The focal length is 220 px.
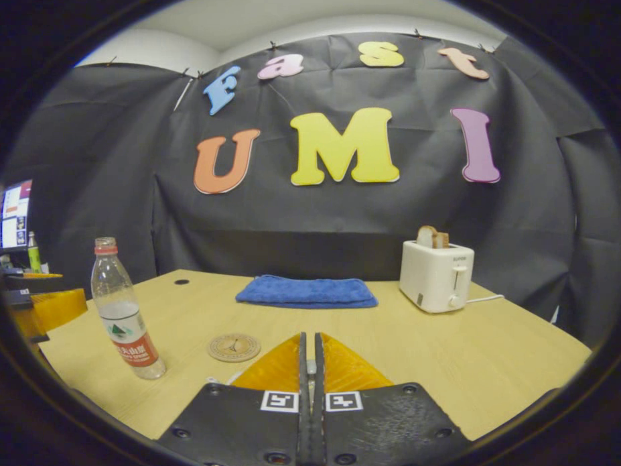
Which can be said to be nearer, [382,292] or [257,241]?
[382,292]

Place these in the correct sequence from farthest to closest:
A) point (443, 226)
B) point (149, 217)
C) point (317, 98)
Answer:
point (149, 217) > point (317, 98) > point (443, 226)

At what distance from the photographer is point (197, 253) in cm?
80.9

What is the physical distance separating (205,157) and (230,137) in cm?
14.6

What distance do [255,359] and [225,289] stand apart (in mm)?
383

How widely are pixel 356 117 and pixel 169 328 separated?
85.9 centimetres

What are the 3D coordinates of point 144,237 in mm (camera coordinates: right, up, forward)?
(-733, -18, 745)

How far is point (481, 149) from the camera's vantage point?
1.505ft

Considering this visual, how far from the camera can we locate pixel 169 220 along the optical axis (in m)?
0.83

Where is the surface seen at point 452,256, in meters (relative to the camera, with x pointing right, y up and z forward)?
(0.292, -0.053, 0.373)

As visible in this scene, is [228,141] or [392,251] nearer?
[392,251]

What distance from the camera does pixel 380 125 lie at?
60.5cm

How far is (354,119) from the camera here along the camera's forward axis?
63.2cm

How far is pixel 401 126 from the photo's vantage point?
58.1 centimetres

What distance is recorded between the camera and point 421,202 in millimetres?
582

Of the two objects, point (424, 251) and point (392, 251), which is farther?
point (392, 251)

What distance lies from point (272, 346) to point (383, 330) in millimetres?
214

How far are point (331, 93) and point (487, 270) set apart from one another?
90.1 cm

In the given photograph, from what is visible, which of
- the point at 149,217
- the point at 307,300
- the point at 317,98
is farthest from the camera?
the point at 149,217

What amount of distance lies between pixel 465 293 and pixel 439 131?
55.0 centimetres

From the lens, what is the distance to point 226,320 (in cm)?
41.1

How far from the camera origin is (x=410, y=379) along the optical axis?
0.679ft

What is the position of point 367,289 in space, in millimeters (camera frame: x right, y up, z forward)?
(156, -175, 560)
